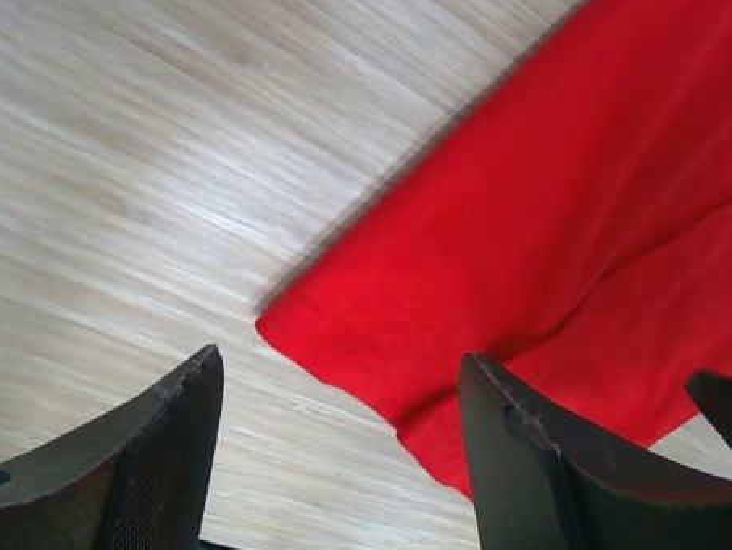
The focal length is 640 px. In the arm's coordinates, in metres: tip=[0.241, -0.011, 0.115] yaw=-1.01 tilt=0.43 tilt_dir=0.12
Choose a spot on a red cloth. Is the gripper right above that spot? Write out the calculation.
Red cloth: pixel (645, 216)
Going straight down, the gripper lands at: (293, 205)
Error right in the image ≈ 0.150 m
Error up in the image ≈ -0.014 m
Image right, in the arm's axes = (cos(yaw), sin(yaw)) = (cos(-1.01), sin(-1.01)) = (0.532, -0.847)
Image up, in the arm's axes = (-sin(yaw), cos(yaw)) = (0.847, 0.532)
Move = error right * image right + error up * image up = 0.150 * (0.532, -0.847) + (-0.014) * (0.847, 0.532) = (0.068, -0.134) m
New position = tip + move = (0.241, -0.011) + (0.068, -0.134) = (0.309, -0.145) m
Distance to move = sqrt(0.068^2 + (-0.134)^2) = 0.150 m
Lined up (within 0.02 m)? 0.150 >= 0.02, so no
